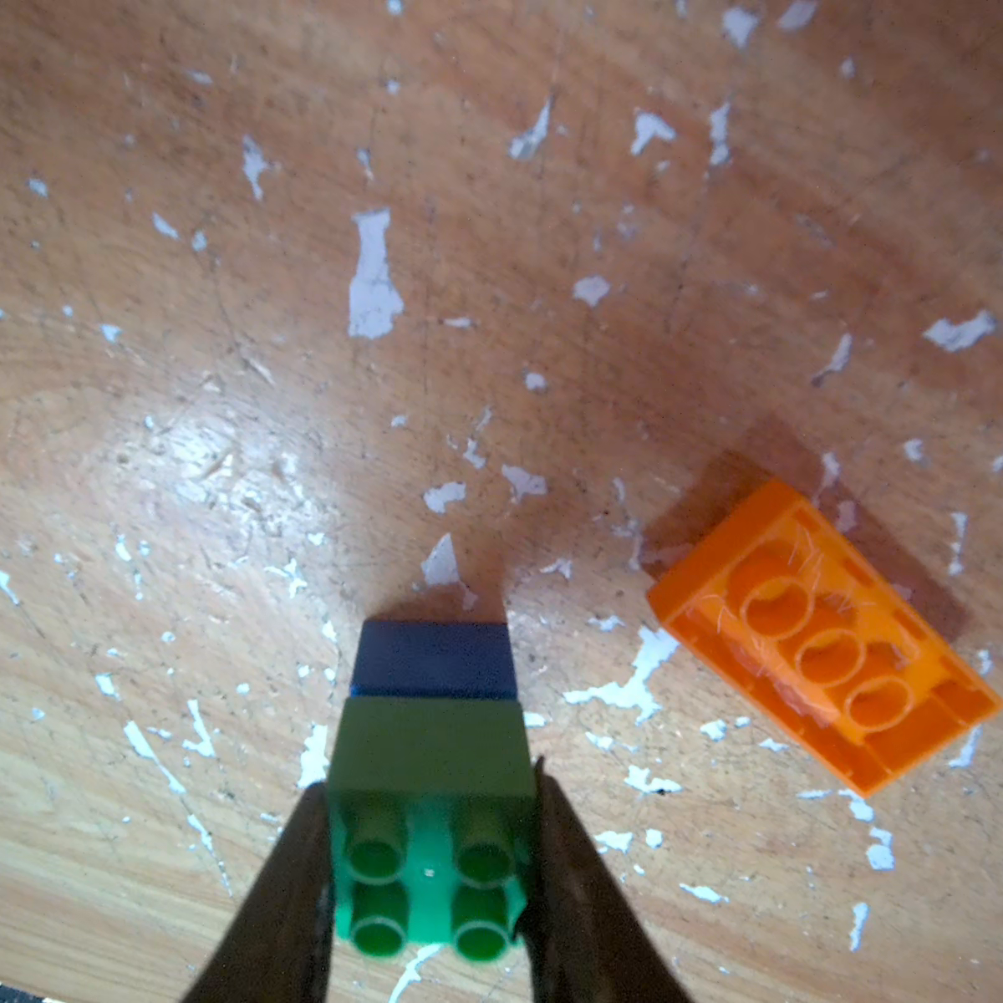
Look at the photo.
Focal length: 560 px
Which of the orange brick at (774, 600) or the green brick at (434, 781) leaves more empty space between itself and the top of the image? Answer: the green brick
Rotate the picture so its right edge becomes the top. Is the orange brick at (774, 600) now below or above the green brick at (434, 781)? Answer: above
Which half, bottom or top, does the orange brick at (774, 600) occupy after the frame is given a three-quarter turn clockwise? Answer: top
